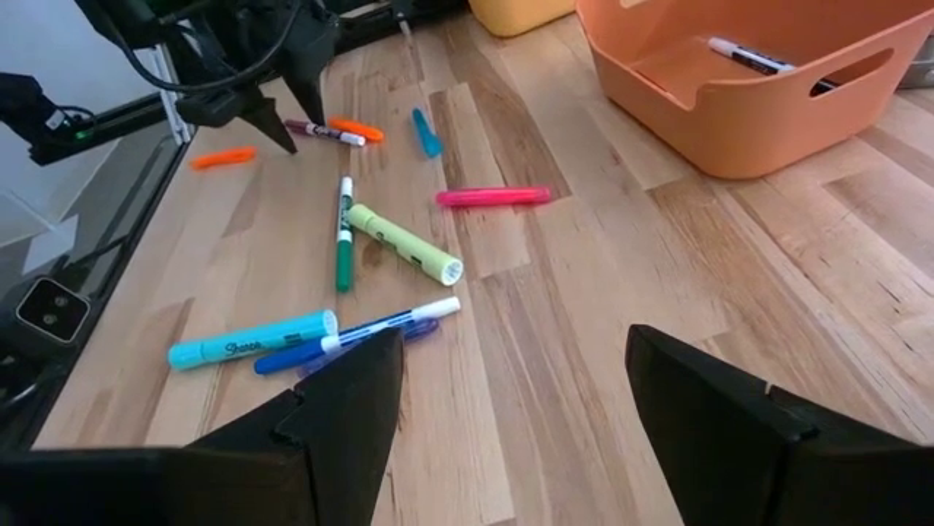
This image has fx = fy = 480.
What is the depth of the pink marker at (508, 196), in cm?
36.9
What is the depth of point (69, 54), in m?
2.68
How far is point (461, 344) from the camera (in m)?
0.28
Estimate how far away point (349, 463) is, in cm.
7.3
